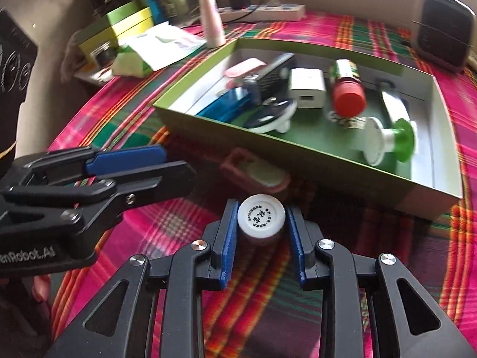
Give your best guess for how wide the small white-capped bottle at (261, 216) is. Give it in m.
0.027 metres
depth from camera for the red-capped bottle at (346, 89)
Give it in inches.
6.0 inches
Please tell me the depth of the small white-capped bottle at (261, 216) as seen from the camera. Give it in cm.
10.9 centimetres
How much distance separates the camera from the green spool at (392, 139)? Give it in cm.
12.1 centimetres
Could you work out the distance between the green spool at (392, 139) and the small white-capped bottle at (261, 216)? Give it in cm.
10.0 centimetres
